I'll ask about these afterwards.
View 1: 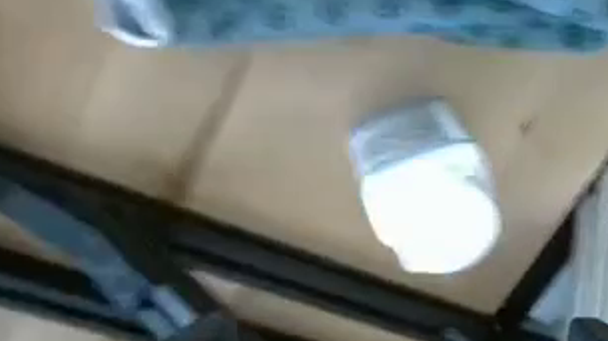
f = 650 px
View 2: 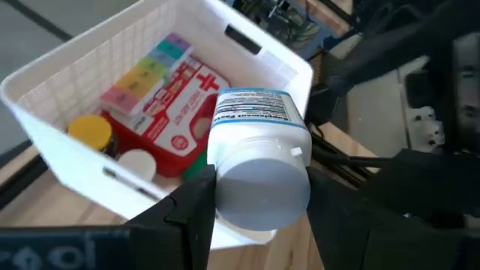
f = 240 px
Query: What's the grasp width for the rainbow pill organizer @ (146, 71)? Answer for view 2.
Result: Maybe 5.8 centimeters.
